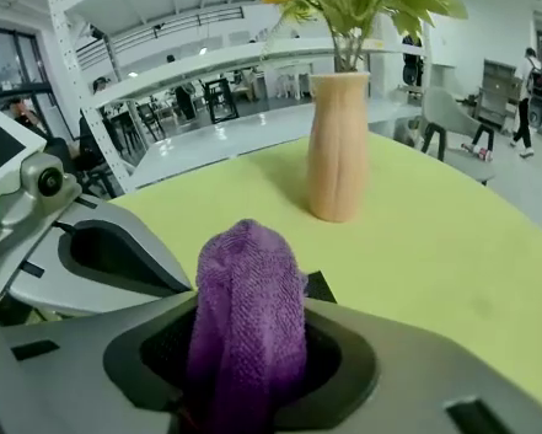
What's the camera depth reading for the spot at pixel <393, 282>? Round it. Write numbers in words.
fourteen centimetres
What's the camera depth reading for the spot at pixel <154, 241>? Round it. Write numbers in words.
twelve centimetres
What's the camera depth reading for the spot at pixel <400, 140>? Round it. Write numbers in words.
one hundred ninety-two centimetres
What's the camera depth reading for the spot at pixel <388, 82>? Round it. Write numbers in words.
one hundred thirty centimetres
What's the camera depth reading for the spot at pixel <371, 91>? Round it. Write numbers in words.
one hundred forty-two centimetres
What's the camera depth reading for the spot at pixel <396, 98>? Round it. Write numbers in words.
one hundred forty-one centimetres
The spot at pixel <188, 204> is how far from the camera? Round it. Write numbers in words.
twenty-five centimetres
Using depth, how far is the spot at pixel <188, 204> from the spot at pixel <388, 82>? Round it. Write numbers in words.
one hundred ninety-six centimetres
